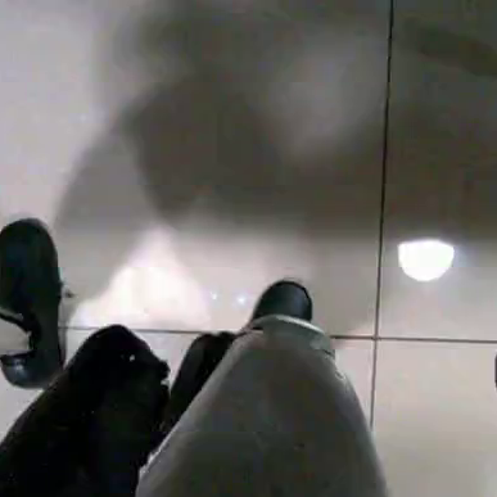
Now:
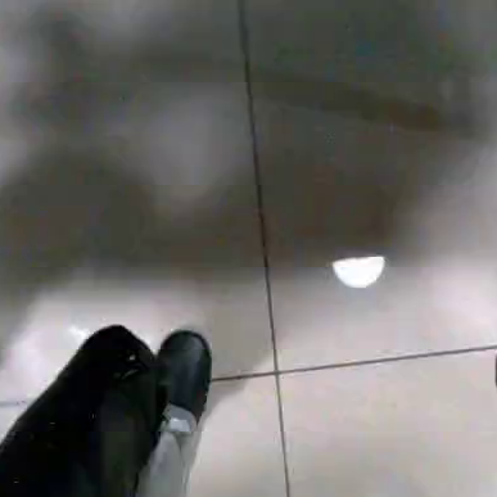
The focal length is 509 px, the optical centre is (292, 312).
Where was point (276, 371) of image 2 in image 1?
[376, 337]
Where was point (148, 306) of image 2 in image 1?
[257, 252]
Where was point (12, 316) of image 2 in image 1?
[122, 244]
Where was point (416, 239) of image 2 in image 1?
out of view
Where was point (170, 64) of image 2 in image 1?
[312, 2]
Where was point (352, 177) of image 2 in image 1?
[486, 143]
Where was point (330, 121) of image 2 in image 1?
[472, 80]
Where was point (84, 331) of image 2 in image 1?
[189, 269]
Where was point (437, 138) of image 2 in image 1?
out of view
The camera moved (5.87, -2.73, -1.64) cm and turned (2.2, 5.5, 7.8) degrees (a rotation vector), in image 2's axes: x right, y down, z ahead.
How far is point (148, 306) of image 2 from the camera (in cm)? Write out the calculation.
In image 1: (257, 252)
Lens distortion: small
With the camera's turn undone = (257, 252) rotated by (-2.2, -5.5, -7.8) degrees = (201, 280)
Shift in x = 201 - 148 = 53 px
Pixels from centre = 201 - 292 = -91 px
Depth = (focal length · move right - pixels from centre · move ahead) / shift = (509 · 5.87 - (-91) · (-1.64)) / 53 = (2987.83 - 149.24) / 53 = 2838.59 / 53 = 53.6 cm
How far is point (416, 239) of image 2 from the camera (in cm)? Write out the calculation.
In image 1: out of view, so can't triangulate
Depth by eye ≈ 57.1 cm
